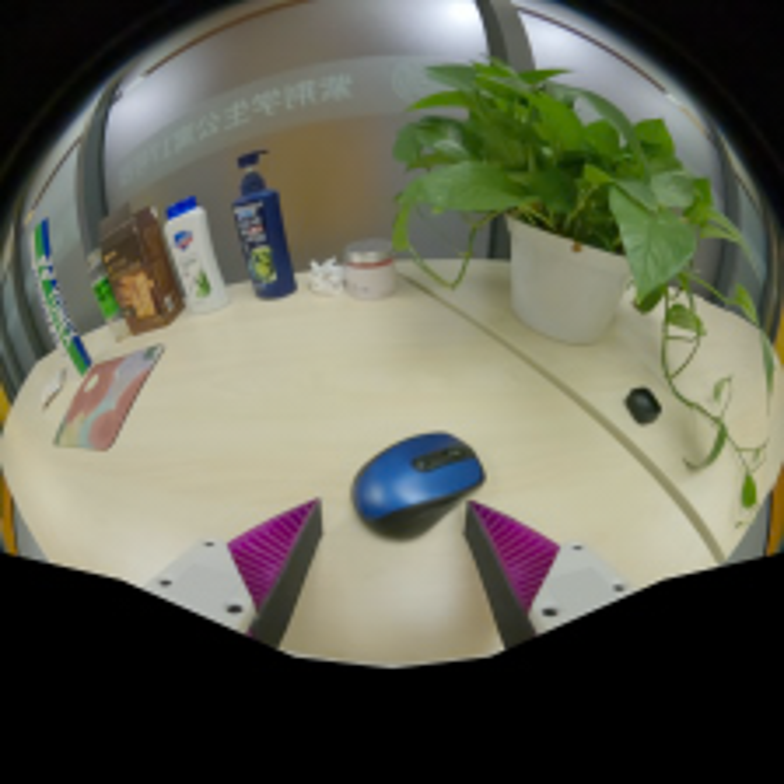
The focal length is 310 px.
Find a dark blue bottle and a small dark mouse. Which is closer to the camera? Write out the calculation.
Dark blue bottle: at (257, 215), depth ~ 33.5 cm
Small dark mouse: at (411, 484), depth ~ 18.2 cm
Compare the depths: 18.2 < 33.5
Closer: small dark mouse
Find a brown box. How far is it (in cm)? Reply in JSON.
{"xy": [141, 295], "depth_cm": 37.3}
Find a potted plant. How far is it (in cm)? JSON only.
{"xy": [558, 187], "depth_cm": 17.2}
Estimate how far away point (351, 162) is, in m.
0.441
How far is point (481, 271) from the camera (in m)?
0.468
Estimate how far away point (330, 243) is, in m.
0.556
